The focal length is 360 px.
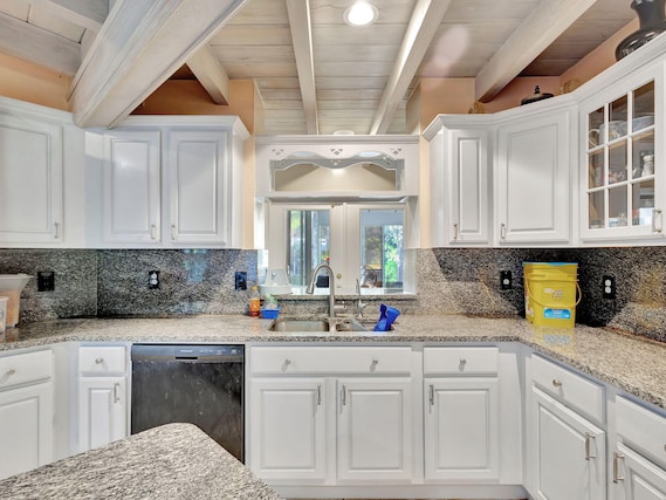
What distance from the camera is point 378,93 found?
105 inches

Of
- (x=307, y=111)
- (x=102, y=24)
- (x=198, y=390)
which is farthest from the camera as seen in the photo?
(x=307, y=111)

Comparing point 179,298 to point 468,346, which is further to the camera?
point 179,298

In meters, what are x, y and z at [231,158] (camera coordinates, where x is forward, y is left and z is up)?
(2.22, 0.64, 0.57)

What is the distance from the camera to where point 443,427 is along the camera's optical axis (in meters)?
1.93

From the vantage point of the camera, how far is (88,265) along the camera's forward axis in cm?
245

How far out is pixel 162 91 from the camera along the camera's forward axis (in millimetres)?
2487

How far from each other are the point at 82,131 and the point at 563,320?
3.09 meters

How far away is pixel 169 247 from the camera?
87.1 inches

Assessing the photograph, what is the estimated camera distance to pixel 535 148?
2074 millimetres

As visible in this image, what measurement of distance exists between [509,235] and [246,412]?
1823 mm

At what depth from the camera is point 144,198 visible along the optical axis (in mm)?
2187

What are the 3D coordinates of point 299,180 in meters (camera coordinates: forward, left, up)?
(3.01, 0.29, 0.58)

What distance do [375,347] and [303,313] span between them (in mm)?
750

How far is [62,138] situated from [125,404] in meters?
1.58

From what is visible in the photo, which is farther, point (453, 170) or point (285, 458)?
point (453, 170)

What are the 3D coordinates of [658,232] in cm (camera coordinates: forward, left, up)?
(144, -128, 7)

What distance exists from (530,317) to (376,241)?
1444mm

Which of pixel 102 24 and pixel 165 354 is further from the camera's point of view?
pixel 165 354

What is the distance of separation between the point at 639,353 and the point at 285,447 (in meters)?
1.74

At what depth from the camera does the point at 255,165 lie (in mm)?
2506

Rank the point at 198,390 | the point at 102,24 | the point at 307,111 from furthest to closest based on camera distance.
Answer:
the point at 307,111
the point at 198,390
the point at 102,24

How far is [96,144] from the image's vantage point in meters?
2.17
